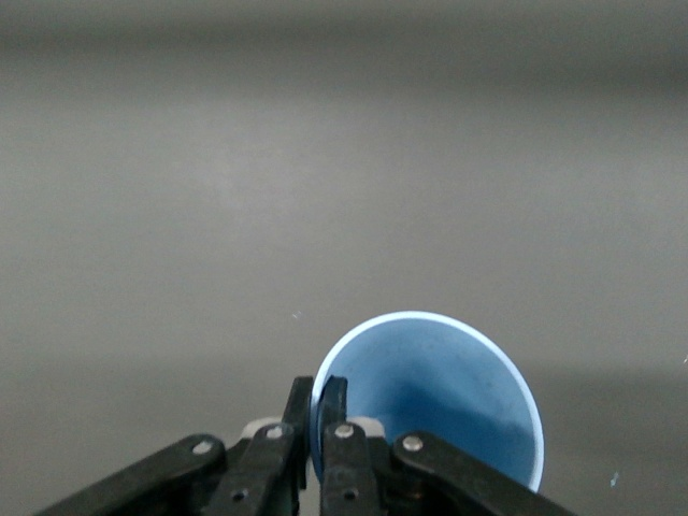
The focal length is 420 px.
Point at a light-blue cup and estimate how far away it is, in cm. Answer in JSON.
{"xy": [421, 371], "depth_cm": 18.5}
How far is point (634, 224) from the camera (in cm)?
46.7
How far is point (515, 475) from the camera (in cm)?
14.0
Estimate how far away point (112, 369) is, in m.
0.56
